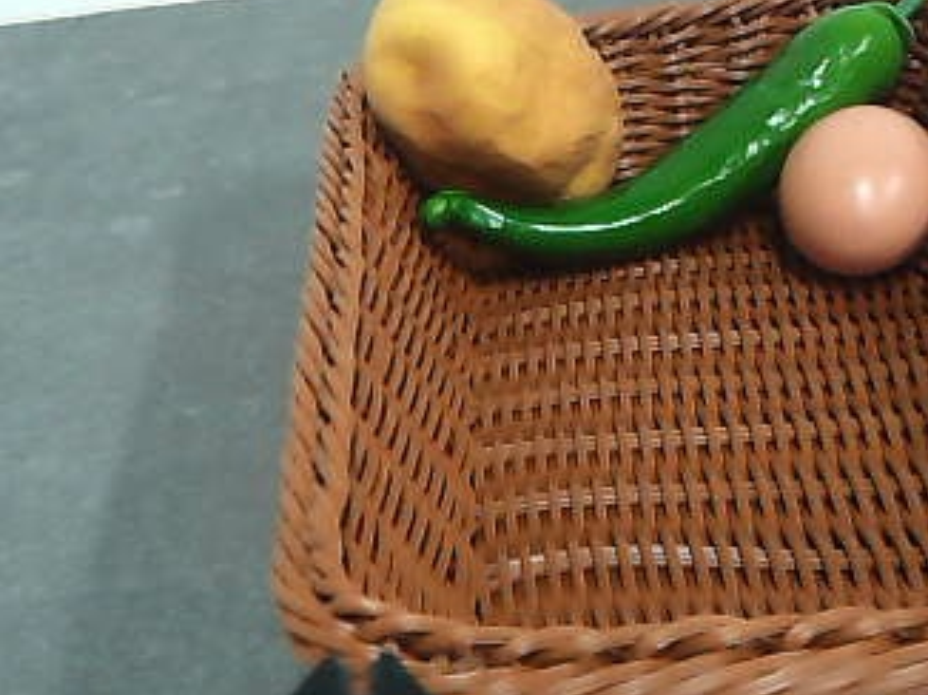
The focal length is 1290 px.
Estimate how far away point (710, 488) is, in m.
0.30
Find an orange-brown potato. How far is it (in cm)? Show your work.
Location: (491, 86)
Edges: (362, 85), (616, 85)
Apparent span = 616 − 362 = 254 px
True span ≈ 7.5 cm
Depth = focal length × true span / apparent span = 1290 × 7.5 / 254 = 38.1 cm
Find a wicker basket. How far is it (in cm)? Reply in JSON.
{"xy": [710, 653], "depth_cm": 19.5}
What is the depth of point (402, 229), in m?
0.35
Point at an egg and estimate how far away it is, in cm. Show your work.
Location: (863, 189)
Edges: (833, 273), (888, 108)
Apparent span = √((888 − 833)² + (273 − 108)²) = 174 px
True span ≈ 4.9 cm
Depth = focal length × true span / apparent span = 1290 × 4.9 / 174 = 36.3 cm
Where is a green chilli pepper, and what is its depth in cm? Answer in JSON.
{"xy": [698, 152], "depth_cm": 38.7}
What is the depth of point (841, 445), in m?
0.31
